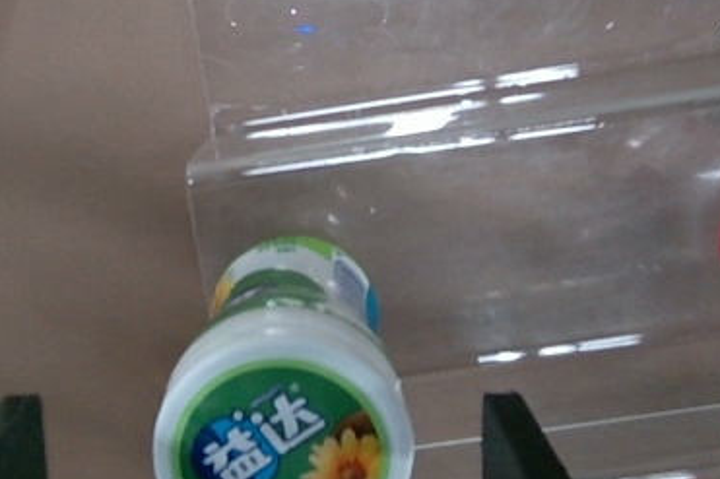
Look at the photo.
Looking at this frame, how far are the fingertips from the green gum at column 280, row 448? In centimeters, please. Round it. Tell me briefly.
Around 1 cm to the green gum at column 280, row 448.

